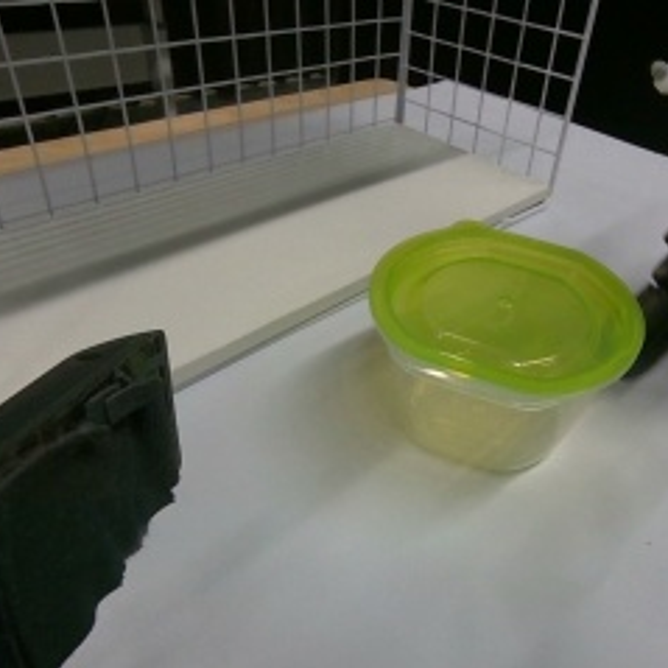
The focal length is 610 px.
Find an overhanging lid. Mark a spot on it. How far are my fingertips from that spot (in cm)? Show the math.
Where the fingertips would meet: at (468, 376), depth ≈ 11.4 cm
Overhanging lid: at (507, 303), depth ≈ 24.7 cm
Forward = object depth − fingertip depth = 24.7 − 11.4 = 13.3 cm
Right of the fingertips ≈ 2.7 cm
Down from the fingertips ≈ -2.1 cm
Total distance = √(forward² + right² + down²) = √(13.3² + 2.7² + (-2.1)²) = 13.7 cm
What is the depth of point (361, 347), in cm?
29.7
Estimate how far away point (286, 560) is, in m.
0.205
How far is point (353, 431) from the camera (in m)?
0.254
